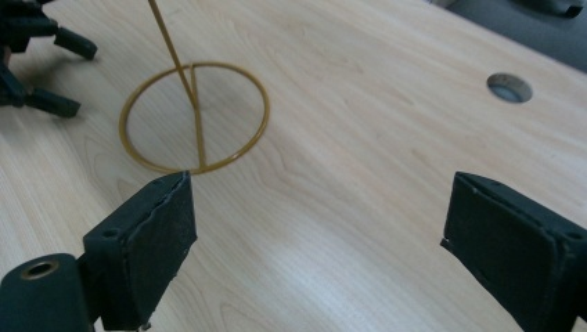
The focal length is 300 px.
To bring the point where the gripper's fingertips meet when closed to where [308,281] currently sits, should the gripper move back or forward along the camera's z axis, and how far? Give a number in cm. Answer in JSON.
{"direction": "forward", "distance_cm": 12.2}

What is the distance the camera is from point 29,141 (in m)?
0.307

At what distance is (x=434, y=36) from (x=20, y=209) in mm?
496

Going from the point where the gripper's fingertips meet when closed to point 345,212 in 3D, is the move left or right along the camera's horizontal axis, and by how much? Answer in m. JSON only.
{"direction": "right", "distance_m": 0.037}

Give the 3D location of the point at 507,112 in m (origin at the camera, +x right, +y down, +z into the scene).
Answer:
(0.234, -0.058, 0.325)

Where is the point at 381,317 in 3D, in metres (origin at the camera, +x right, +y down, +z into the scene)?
(0.065, 0.112, 0.221)

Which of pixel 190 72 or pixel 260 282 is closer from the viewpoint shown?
pixel 260 282

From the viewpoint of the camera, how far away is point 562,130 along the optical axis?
0.312m

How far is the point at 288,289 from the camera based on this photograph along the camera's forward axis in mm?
232

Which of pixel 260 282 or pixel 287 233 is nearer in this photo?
pixel 260 282

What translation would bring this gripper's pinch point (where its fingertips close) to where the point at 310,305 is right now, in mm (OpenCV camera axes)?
(5, 98, 114)

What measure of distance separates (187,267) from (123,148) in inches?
5.71

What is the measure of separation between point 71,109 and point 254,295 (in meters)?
0.267

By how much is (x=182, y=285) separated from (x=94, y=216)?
0.106 metres

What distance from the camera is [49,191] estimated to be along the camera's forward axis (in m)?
0.277

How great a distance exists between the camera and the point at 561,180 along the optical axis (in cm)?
28.1

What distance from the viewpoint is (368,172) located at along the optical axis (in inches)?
11.27

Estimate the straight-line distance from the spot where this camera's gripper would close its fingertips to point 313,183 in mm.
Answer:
169

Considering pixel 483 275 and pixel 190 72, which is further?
pixel 190 72

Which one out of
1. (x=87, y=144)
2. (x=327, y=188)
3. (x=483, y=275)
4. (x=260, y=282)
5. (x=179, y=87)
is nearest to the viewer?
(x=483, y=275)

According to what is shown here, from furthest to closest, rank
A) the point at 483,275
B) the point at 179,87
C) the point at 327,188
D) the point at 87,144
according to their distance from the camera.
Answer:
the point at 179,87 > the point at 87,144 > the point at 327,188 > the point at 483,275

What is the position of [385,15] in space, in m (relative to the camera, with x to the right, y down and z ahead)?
(0.130, -0.211, 0.421)

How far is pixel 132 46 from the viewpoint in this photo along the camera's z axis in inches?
15.25

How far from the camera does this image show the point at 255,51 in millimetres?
380

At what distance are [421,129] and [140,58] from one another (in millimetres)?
344

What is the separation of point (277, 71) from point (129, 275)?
32.8 centimetres

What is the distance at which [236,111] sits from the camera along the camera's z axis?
327 millimetres
